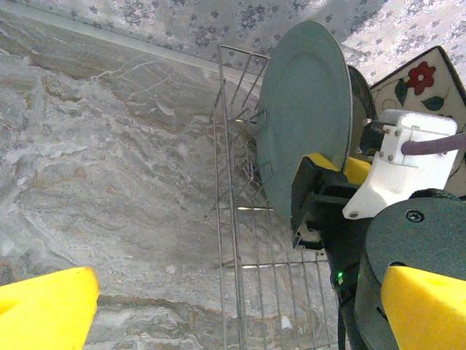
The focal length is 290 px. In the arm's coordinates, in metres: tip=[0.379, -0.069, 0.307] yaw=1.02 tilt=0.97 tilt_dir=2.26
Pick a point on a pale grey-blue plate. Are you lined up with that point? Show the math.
Pale grey-blue plate: at (302, 109)
Going straight down, the gripper lands at: (136, 303)
Gap right in the image ~ 0.134 m
Gap up in the image ~ 0.201 m
Image right, in the arm's axes = (cos(yaw), sin(yaw)) = (cos(1.02), sin(1.02)) = (0.523, 0.852)
Image up, in the arm's axes = (-sin(yaw), cos(yaw)) = (-0.852, 0.523)
Move = gap right * image right + gap up * image up = 0.134 * (0.523, 0.852) + 0.201 * (-0.852, 0.523) = (-0.101, 0.219) m
Goal = tip + move = (0.379, -0.069) + (-0.101, 0.219) = (0.278, 0.150) m
Distance to move = sqrt((-0.101)**2 + 0.219**2) = 0.241 m
Lined up (within 0.02 m)? 0.241 >= 0.02, so no
